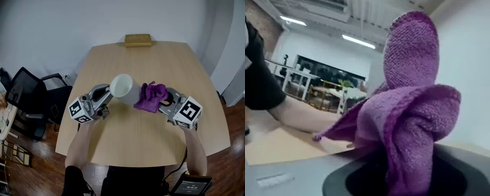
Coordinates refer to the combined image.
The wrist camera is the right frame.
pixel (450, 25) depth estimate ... 1.2 m.
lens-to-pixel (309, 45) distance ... 4.6 m.
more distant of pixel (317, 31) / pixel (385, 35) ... Pixel (317, 31).
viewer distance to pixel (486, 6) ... 0.6 m.
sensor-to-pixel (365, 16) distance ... 3.3 m.
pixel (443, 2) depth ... 1.3 m.
